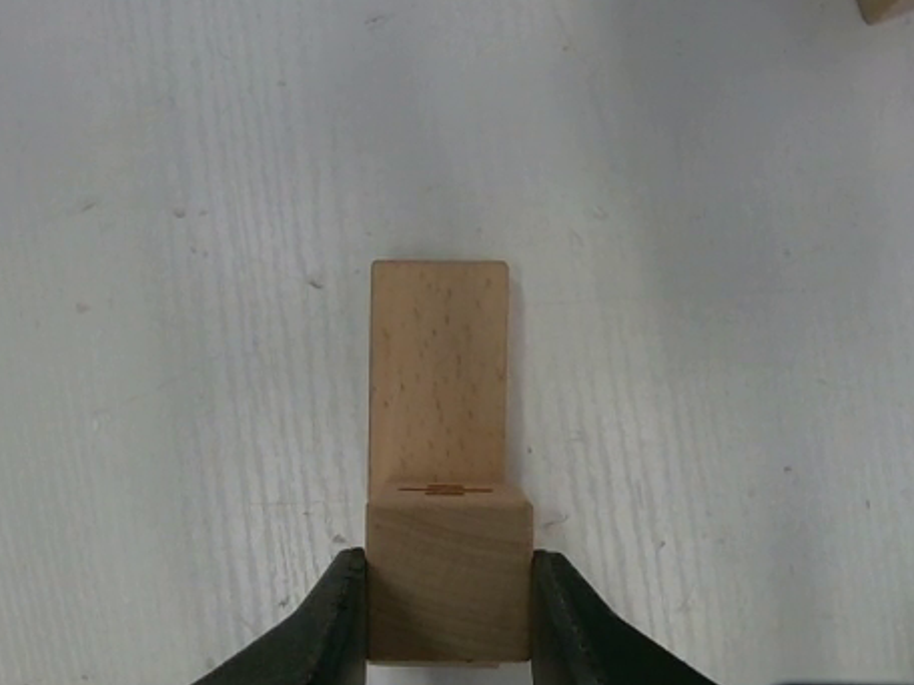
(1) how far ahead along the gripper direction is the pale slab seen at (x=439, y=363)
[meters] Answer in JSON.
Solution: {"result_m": 0.042}
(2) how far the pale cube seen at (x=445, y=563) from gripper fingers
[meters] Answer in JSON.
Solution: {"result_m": 0.009}
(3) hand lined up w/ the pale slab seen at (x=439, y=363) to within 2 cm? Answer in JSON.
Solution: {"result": true}
